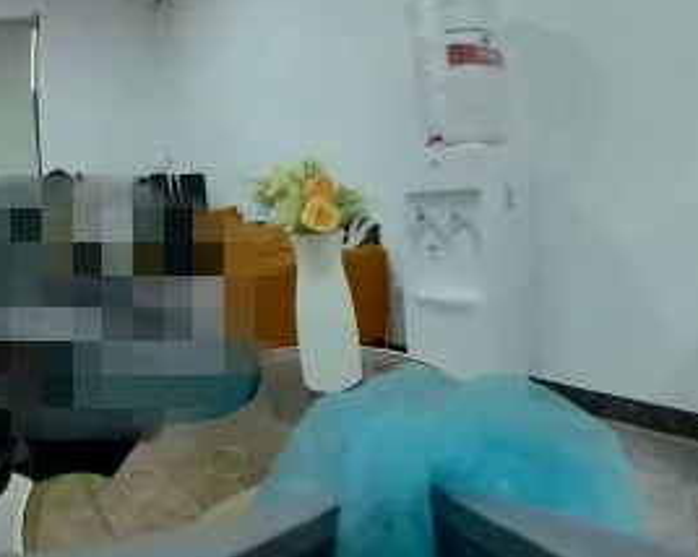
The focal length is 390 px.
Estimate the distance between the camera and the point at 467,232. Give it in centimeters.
101.4 cm
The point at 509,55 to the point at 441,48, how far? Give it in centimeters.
26.4 cm
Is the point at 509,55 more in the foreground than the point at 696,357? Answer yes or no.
no
